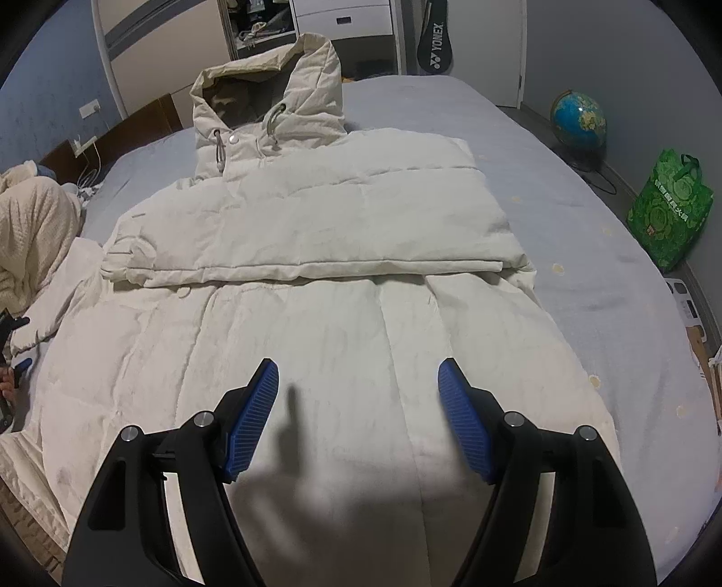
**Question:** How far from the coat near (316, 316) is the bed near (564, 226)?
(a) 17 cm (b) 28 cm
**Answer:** b

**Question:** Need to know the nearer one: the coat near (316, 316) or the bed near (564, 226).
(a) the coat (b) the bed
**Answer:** a

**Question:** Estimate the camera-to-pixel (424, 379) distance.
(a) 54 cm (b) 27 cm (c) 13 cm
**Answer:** c

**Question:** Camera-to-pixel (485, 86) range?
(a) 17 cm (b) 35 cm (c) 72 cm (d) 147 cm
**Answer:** d

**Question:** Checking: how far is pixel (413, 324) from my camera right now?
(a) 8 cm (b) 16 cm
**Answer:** b

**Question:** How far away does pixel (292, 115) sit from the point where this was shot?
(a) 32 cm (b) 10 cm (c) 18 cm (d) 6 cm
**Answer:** a

